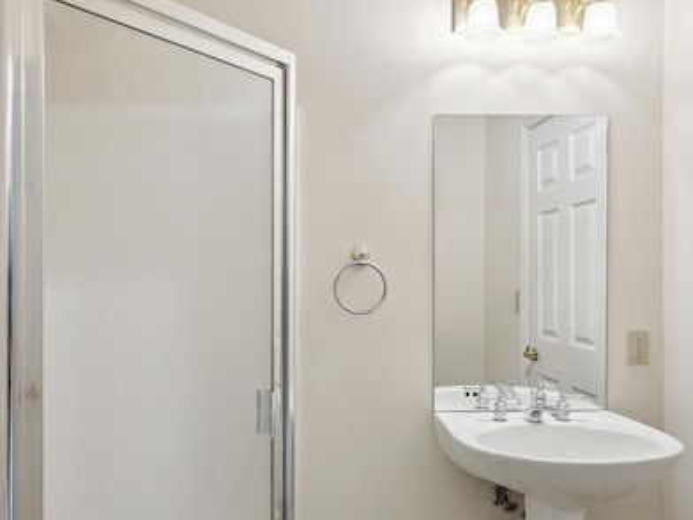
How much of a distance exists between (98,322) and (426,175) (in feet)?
4.16

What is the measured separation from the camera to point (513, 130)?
2.11 meters

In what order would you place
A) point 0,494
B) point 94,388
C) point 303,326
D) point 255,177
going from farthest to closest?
1. point 303,326
2. point 255,177
3. point 94,388
4. point 0,494

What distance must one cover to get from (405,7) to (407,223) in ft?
2.23

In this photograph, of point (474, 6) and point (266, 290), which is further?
point (474, 6)

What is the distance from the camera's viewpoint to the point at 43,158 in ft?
3.29

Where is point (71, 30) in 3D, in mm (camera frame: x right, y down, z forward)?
(-451, -373, 1053)

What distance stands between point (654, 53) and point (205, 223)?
163cm

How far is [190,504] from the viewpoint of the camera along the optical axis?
4.21 feet

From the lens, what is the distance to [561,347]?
6.87 ft

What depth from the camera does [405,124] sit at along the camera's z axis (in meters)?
2.09

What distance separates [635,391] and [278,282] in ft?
4.25

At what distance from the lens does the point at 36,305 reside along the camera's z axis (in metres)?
0.98

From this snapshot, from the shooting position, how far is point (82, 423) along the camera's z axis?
1.07 metres

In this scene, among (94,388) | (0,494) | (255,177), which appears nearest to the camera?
(0,494)

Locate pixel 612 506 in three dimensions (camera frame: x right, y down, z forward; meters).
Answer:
(0.86, 0.80, 2.07)

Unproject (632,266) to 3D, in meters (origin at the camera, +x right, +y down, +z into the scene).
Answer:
(0.92, 0.02, 2.13)

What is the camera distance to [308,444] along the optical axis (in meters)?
2.01

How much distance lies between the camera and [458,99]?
6.91ft

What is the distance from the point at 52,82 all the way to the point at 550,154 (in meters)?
1.56

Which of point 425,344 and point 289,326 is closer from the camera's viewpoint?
point 289,326

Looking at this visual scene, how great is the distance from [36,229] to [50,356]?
206 mm
